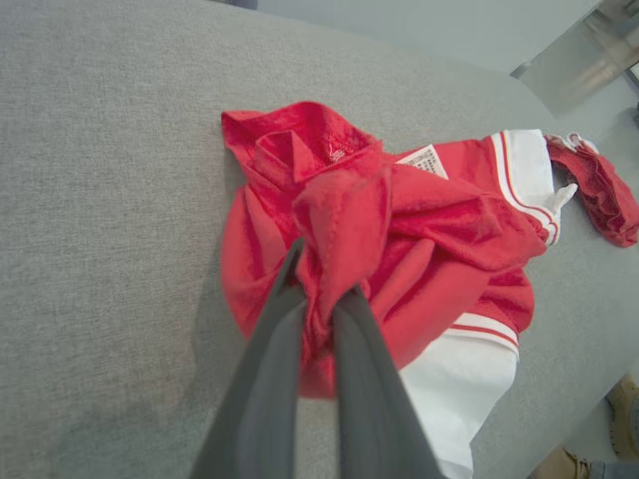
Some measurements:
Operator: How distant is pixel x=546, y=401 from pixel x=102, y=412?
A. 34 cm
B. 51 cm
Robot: A. 34 cm
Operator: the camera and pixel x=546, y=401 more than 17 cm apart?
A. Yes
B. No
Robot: A. Yes
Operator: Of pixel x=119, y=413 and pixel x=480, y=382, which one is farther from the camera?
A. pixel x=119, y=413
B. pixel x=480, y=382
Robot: B. pixel x=480, y=382
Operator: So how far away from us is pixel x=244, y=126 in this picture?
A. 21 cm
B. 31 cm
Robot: A. 21 cm
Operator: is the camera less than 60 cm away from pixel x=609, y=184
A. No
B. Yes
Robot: B. Yes
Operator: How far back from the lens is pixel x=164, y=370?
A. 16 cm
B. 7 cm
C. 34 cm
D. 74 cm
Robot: A. 16 cm
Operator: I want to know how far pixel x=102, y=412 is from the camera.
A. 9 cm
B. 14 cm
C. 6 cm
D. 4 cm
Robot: B. 14 cm
